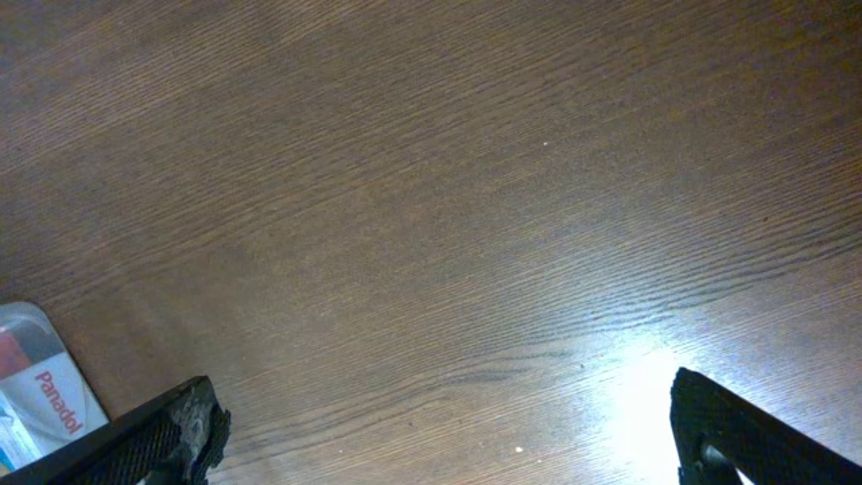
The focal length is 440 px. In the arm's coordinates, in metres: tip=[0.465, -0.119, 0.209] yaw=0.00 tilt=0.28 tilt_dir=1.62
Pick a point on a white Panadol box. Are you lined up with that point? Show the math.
White Panadol box: pixel (49, 391)
Where the gripper would land: (433, 245)
Offset right in the image ≈ -0.262 m
Offset up in the image ≈ -0.099 m
Image right, in the arm's axes = (cos(yaw), sin(yaw)) = (cos(0.00), sin(0.00)) = (1.000, 0.000)
Image up, in the arm's axes = (-sin(yaw), cos(yaw)) = (0.000, 1.000)
Move = offset right × image right + offset up × image up = -0.262 × (1.000, 0.000) + (-0.099) × (0.000, 1.000) = (-0.262, -0.099) m
New position = tip + move = (0.465, -0.119) + (-0.262, -0.099) = (0.203, -0.218) m
Distance to move = √((-0.262)² + (-0.099)²) = 0.280 m
Lined up (within 0.02 m)? 0.280 ≥ 0.02, so no
